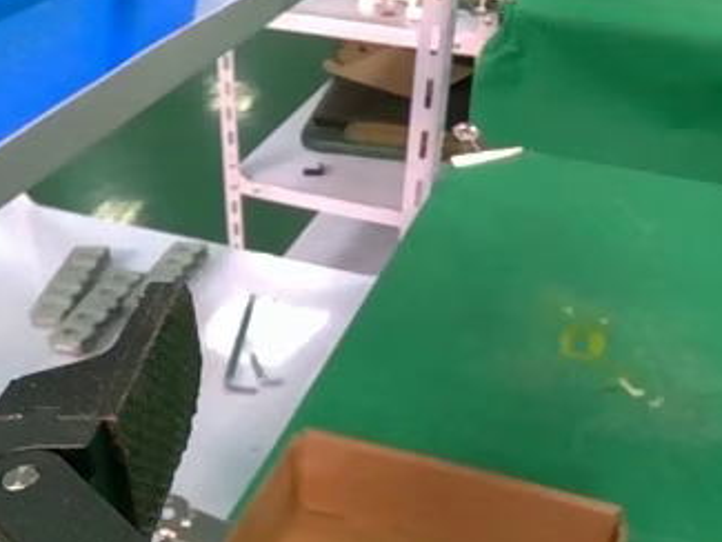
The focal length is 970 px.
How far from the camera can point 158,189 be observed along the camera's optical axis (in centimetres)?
221.8

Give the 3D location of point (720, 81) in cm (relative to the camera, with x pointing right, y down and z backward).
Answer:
(50.6, -26.7, -131.5)

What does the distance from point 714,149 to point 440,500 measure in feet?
3.332

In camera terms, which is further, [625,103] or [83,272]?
[625,103]

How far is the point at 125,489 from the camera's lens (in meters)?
0.126

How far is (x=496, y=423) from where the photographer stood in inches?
24.38

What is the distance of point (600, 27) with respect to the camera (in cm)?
132.0

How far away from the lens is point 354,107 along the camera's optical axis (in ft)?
6.722

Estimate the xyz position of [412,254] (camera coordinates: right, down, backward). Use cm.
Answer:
(4.3, -1.4, -78.5)

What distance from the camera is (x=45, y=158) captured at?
32.4cm

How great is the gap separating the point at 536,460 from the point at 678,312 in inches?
8.15

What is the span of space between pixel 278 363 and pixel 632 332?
0.985 feet

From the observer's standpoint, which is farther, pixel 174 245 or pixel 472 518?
pixel 174 245

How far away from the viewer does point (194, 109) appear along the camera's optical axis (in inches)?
100.99

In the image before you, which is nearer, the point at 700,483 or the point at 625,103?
the point at 700,483

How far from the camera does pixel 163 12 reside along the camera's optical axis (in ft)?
1.235

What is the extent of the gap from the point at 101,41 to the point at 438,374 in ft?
1.239

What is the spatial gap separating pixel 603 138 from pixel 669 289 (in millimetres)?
686

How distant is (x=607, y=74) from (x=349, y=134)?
0.699 metres

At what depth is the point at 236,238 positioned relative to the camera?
6.188ft

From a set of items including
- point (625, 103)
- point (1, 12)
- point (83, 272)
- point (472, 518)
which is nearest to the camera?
point (1, 12)

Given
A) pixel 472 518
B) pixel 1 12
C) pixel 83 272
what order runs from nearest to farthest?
pixel 1 12 → pixel 472 518 → pixel 83 272

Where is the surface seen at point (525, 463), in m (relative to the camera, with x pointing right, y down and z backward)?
(0.102, 0.118, -0.590)
